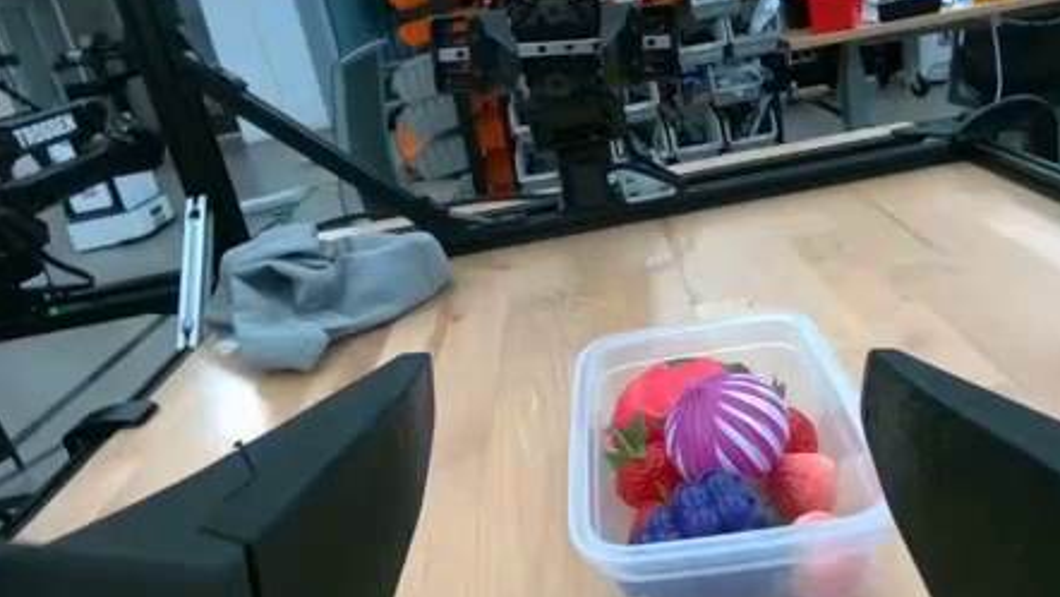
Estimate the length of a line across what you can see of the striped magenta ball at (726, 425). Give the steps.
Actual size ~ 5.2 cm
Edges: (665, 430), (787, 422)
Apparent size = sqrt((787 - 665)**2 + (430 - 422)**2) = 122 px
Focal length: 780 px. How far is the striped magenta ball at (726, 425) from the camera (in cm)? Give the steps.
Depth = focal length * actual size / apparent size = 780 * 5.2 / 122 = 33.2 cm
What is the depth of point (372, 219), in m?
0.852
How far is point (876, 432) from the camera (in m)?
0.101
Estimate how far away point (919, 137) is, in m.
0.775
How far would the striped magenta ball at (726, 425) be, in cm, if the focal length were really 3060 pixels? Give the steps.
Depth = focal length * actual size / apparent size = 3060 * 5.2 / 122 = 130.4 cm
